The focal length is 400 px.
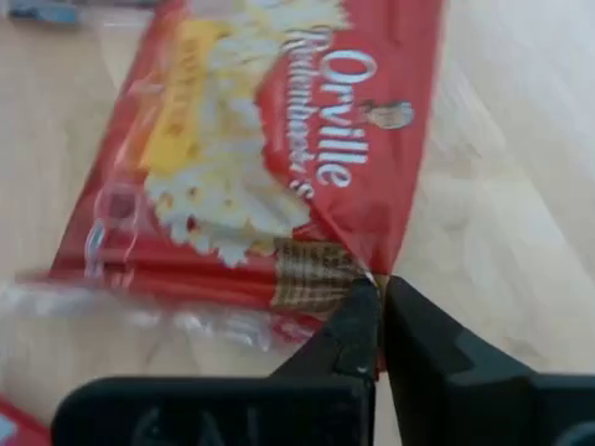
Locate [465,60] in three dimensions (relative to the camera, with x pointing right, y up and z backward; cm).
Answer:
(7.8, 7.6, -17.9)

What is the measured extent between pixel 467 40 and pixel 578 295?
0.411 ft

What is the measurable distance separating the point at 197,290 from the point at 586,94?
0.648 ft

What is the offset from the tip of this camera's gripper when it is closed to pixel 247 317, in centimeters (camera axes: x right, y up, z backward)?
(-3.5, -0.9, -1.4)

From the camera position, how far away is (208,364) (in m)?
0.121

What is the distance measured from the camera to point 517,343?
0.432 feet

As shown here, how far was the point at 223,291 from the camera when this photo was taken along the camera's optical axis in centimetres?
11.3

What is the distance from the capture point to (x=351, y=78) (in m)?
0.126

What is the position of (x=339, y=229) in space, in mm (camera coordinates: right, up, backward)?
(11, -2, -108)

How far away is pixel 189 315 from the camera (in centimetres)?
12.4

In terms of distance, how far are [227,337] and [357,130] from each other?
0.074 meters

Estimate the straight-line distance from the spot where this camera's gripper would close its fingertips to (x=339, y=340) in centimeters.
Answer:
4.1

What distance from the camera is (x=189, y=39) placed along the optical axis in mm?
140

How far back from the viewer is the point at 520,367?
0.190 feet

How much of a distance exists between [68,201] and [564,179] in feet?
0.619

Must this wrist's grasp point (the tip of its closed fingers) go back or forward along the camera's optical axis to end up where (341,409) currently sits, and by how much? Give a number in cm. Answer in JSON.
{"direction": "back", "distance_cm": 7.3}

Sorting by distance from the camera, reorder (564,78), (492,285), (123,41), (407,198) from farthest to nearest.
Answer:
(564,78)
(123,41)
(492,285)
(407,198)

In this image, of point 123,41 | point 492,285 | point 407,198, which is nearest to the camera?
point 407,198

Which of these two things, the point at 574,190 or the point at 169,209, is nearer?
the point at 169,209

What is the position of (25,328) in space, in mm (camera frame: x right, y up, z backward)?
(-77, -30, -120)

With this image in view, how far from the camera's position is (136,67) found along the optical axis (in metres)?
0.140

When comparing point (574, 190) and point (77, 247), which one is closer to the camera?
point (77, 247)

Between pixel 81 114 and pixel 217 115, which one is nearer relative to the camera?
pixel 217 115

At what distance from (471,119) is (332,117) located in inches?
3.13

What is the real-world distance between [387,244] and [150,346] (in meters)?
0.075

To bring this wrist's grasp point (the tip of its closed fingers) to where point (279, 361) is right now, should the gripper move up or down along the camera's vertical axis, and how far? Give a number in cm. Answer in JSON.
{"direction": "down", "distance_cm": 2.3}

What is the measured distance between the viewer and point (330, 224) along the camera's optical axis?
0.108 meters
